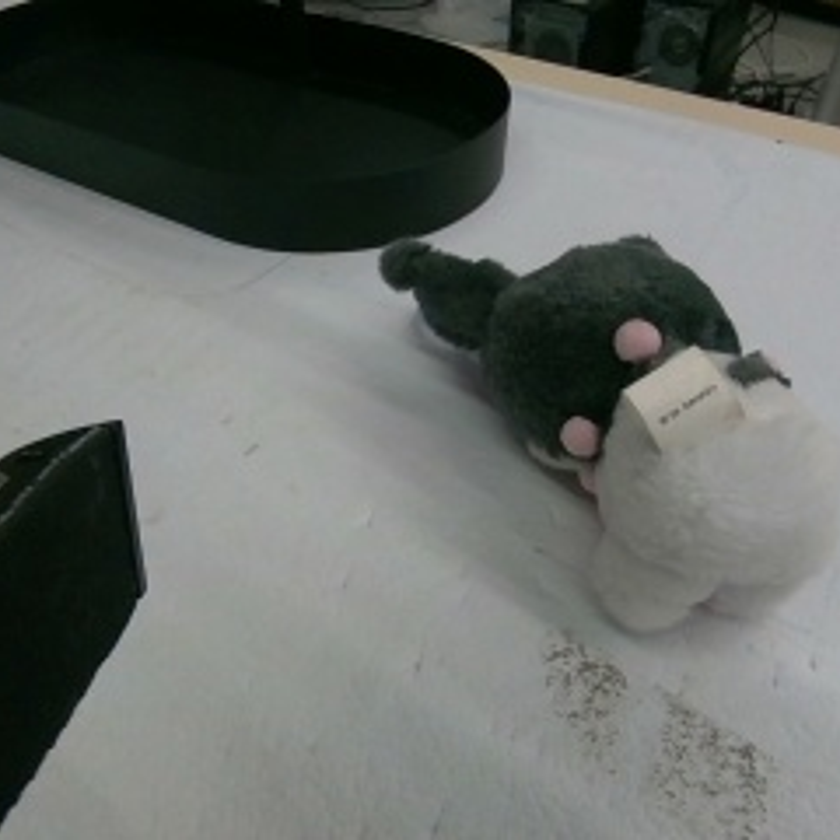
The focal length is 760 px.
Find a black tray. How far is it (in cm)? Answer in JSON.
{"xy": [295, 131], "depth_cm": 36.1}
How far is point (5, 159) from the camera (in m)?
0.347
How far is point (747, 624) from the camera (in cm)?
17.5
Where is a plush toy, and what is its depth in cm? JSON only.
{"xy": [719, 498], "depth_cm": 14.1}
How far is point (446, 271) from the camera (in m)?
0.208
